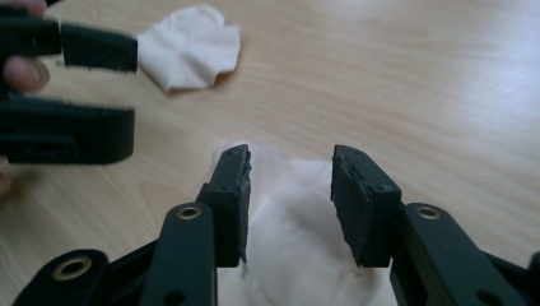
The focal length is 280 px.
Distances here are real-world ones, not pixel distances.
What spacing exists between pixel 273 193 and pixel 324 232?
0.116ft

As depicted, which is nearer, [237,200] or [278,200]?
[237,200]

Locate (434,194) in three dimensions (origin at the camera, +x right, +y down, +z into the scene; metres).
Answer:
(0.086, 0.021, 0.143)

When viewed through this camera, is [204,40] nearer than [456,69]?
No

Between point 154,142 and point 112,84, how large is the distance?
0.088 m

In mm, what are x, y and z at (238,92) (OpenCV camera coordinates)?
(-23, -46, 208)

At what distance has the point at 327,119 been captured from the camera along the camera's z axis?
0.596 ft

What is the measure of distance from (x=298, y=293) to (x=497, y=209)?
0.105 meters

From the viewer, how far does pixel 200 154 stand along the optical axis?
0.588 feet

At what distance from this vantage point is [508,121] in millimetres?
161

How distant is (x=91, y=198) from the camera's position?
171 millimetres

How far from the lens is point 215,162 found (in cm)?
17.4

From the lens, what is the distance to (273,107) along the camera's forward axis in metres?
0.195

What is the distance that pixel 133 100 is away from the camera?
221mm

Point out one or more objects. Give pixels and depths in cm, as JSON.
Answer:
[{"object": "smaller folded sock", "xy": [293, 216], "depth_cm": 14.7}, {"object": "larger sock", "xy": [191, 43], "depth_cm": 23.8}]

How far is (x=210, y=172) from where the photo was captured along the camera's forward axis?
0.170m

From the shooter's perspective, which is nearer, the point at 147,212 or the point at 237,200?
the point at 237,200

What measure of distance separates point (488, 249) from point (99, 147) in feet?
0.556
